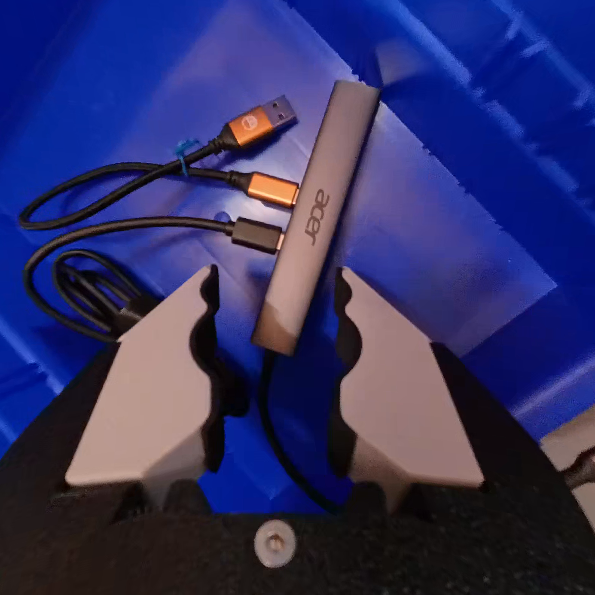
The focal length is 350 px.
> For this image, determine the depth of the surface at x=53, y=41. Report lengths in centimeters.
Roughly 17.8 centimetres.
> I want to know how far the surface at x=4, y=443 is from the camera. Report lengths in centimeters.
Roughly 12.0 centimetres.
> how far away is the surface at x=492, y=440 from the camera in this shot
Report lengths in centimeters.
Roughly 7.1 centimetres.
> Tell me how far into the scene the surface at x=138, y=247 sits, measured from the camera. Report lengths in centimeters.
Roughly 18.7 centimetres.
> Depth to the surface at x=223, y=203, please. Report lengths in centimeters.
Roughly 17.7 centimetres.
